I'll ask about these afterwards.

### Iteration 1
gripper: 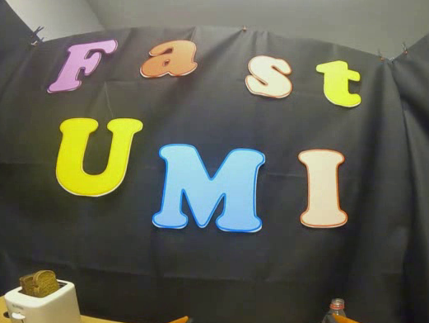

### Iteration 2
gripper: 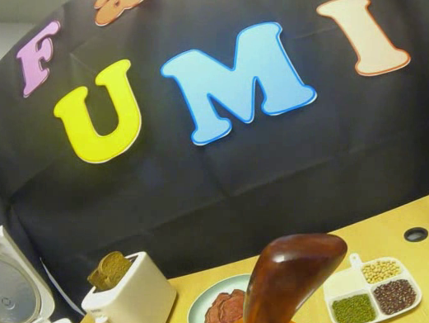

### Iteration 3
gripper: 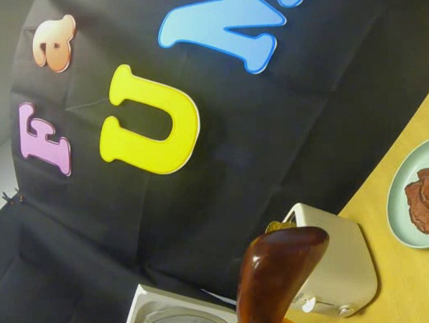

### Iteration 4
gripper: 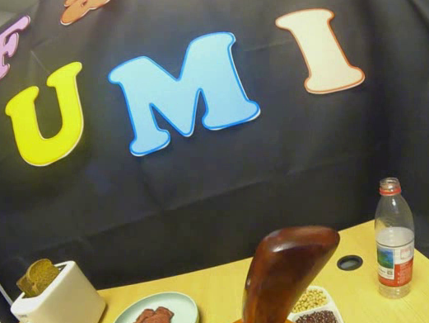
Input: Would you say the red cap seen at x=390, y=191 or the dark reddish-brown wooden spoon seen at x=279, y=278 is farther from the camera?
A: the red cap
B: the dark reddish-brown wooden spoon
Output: A
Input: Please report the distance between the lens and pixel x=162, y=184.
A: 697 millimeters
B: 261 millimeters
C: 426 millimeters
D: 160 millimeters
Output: A
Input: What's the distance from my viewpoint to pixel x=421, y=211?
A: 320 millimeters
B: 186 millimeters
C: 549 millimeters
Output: C
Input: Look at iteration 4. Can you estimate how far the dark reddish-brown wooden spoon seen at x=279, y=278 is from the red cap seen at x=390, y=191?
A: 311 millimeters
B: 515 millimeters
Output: A
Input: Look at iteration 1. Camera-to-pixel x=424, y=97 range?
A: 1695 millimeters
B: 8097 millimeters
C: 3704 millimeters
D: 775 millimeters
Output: D
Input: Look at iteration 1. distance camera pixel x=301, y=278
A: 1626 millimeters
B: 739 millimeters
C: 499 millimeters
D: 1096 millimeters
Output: B
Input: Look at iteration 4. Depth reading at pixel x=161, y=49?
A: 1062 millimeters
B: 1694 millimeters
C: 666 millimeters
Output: C
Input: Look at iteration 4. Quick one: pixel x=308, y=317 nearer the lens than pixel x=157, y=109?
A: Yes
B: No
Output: A
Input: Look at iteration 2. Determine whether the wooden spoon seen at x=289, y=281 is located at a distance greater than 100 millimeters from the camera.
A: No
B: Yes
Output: A
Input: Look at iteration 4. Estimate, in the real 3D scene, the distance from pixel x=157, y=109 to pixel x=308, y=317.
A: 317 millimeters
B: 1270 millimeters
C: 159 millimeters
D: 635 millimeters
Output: D
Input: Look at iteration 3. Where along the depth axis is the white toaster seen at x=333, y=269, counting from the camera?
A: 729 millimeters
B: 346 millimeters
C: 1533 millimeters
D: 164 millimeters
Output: B
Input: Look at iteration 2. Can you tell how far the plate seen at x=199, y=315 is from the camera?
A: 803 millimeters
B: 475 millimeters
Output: B
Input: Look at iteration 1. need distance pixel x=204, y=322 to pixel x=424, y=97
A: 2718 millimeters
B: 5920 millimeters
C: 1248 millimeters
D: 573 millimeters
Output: C
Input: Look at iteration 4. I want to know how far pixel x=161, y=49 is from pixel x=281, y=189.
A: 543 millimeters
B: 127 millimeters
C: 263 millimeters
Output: A
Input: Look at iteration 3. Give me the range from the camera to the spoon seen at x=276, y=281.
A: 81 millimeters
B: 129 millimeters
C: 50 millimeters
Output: A
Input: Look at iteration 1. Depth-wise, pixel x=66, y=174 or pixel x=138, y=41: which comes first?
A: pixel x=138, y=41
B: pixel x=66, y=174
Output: B
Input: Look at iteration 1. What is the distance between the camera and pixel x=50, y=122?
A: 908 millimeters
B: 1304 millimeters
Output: A
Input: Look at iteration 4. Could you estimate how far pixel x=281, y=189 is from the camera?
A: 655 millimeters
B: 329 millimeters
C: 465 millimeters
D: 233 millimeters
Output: A
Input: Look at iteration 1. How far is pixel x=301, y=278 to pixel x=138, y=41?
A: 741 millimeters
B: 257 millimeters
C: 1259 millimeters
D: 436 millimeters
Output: C
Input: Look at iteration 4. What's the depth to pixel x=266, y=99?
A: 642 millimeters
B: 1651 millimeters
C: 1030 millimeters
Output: A
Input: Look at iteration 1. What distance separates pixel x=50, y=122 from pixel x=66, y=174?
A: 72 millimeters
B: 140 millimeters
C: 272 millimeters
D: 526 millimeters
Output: C
